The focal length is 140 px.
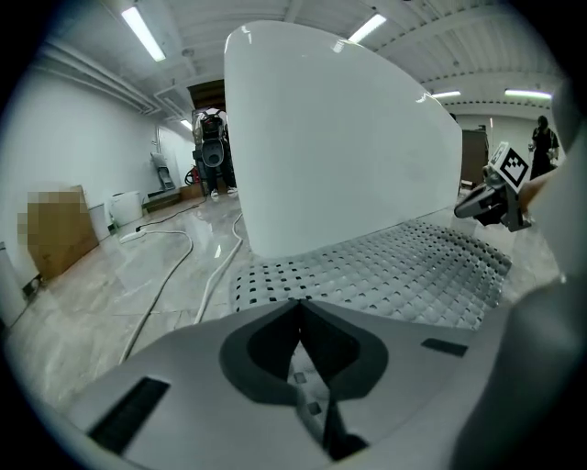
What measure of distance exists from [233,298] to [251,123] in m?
0.33

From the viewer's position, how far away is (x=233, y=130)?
0.754ft

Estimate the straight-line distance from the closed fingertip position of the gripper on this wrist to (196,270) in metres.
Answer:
0.31

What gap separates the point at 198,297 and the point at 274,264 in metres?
0.17

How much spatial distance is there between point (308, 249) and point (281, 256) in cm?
6.8

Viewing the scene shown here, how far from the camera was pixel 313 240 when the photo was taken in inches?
12.86

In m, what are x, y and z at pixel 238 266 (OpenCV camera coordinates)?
(-0.126, 0.075, 0.293)

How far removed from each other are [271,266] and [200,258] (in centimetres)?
23.0

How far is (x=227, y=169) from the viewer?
6.341 feet

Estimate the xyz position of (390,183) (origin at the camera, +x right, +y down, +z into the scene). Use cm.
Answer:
(29.4, -15.5, 36.5)

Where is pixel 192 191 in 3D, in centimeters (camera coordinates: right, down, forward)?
(-214.6, -87.5, 242.5)

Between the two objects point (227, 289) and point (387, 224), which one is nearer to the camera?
point (227, 289)

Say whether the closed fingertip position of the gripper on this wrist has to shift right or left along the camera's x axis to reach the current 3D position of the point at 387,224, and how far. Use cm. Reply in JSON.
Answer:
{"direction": "right", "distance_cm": 29.6}

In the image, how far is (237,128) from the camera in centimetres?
22.7

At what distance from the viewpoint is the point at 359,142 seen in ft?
0.97

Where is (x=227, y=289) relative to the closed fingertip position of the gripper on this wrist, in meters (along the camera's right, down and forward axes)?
(-0.130, 0.049, 0.116)

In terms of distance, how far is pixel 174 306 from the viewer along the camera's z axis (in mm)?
190

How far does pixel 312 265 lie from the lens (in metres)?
0.27

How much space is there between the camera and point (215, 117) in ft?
4.80

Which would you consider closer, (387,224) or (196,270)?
(196,270)

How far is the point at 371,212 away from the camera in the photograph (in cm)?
36.7

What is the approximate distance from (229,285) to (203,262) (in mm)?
154

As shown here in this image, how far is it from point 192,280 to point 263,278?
174 mm
